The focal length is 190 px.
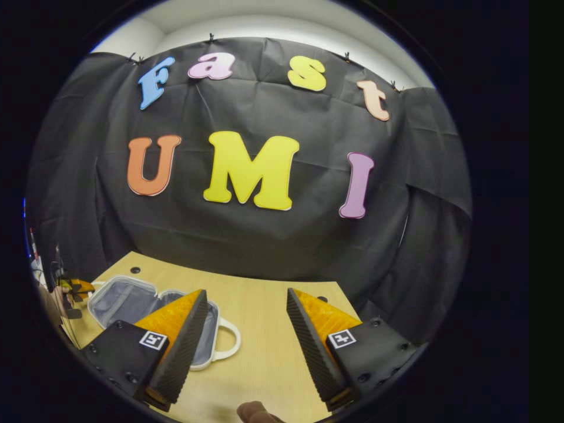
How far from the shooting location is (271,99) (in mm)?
700

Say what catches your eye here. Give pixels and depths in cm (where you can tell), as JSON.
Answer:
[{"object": "wooden table", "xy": [270, 352], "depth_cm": 41.3}, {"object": "small suitcase", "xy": [124, 301]}]

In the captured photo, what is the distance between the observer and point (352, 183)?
766 mm

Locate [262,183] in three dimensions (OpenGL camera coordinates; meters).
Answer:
(-0.069, 0.124, -0.722)

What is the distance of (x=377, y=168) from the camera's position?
31.54 inches

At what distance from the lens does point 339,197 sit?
761 mm

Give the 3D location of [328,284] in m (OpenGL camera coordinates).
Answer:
(0.250, -0.398, -0.888)

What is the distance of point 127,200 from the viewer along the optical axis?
0.72 m

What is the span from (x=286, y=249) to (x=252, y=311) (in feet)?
1.03

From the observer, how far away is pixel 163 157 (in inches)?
27.82

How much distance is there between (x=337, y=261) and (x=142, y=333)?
896 millimetres

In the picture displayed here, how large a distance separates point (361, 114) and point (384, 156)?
247mm

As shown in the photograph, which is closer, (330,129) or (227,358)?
(227,358)

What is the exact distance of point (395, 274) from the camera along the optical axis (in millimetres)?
990

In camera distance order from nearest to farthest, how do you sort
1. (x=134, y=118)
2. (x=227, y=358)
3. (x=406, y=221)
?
1. (x=227, y=358)
2. (x=134, y=118)
3. (x=406, y=221)

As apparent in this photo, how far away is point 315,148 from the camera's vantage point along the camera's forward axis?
733 mm

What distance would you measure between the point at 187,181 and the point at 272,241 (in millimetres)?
451

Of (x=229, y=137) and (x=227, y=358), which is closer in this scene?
(x=227, y=358)
